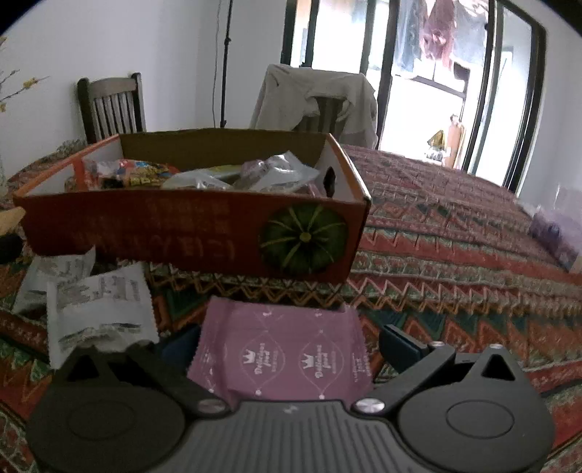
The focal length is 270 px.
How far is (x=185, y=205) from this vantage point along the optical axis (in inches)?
6.31

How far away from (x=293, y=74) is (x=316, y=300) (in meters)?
1.108

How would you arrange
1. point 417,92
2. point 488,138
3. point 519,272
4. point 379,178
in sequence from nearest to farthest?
1. point 519,272
2. point 379,178
3. point 488,138
4. point 417,92

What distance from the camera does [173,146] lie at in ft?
1.129

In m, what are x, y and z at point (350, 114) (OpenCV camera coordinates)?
(0.240, -0.616, 0.986)

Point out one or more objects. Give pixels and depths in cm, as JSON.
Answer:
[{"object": "tablecloth", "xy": [455, 255], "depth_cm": 25.7}, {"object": "purple packet", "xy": [284, 357], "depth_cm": 12.8}]

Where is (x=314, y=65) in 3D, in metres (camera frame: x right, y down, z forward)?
(0.158, -1.407, 1.545)

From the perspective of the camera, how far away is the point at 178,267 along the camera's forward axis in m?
0.196

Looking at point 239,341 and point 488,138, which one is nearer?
point 239,341

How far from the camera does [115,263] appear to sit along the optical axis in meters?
0.191

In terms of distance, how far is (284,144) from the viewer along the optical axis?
1.141 feet

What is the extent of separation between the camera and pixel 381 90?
163.0 centimetres

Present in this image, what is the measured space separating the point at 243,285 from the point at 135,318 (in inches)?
3.17

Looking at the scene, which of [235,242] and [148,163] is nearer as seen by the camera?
[235,242]

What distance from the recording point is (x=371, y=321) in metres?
0.177

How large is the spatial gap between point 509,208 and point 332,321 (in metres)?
0.562

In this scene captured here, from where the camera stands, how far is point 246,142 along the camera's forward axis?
1.134ft
